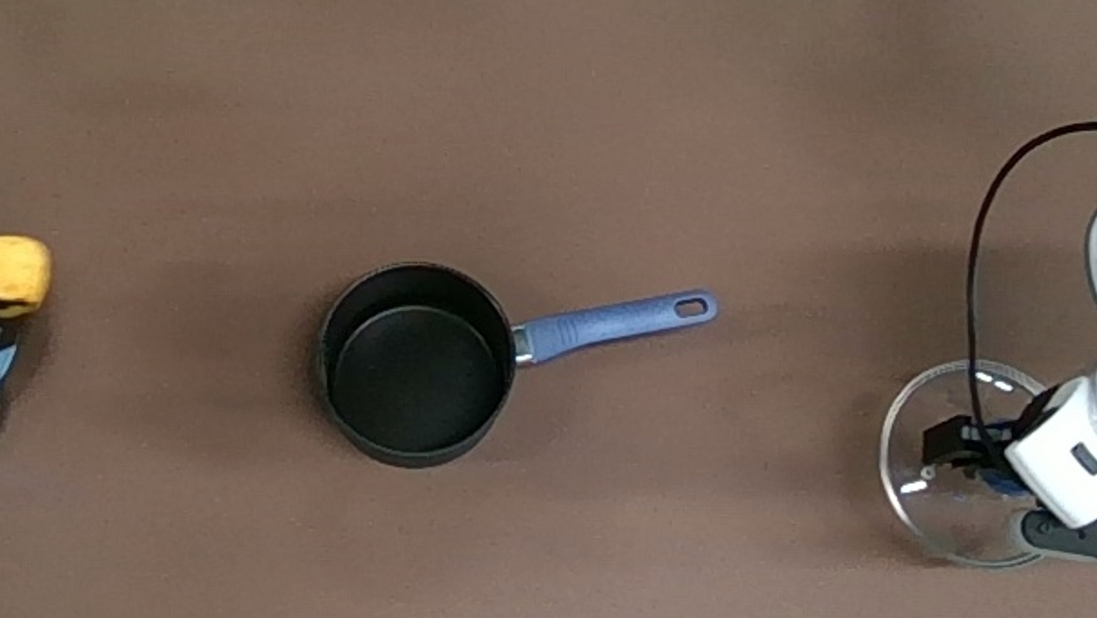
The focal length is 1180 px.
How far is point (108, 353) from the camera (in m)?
1.097
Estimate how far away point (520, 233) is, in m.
1.133
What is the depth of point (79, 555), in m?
1.036
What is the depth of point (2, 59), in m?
1.191
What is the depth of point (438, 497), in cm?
105.2
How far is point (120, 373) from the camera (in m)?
1.090
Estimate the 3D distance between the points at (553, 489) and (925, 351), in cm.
37.2
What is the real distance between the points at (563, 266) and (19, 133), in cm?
55.0
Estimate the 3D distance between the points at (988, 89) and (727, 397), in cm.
42.8
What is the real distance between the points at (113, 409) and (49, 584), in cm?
16.2
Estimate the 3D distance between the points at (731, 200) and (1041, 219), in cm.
29.7
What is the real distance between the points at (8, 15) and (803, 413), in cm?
87.3
